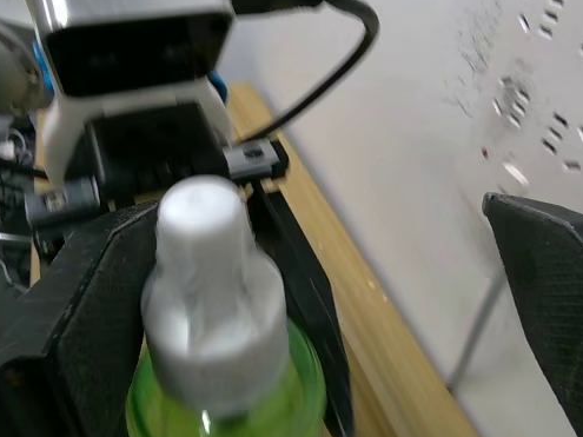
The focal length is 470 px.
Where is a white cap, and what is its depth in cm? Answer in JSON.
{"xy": [213, 303], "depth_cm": 8.2}
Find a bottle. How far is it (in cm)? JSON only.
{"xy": [230, 376], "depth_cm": 8.3}
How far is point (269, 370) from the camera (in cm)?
8.8
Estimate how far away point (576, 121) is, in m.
0.190
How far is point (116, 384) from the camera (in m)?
0.070
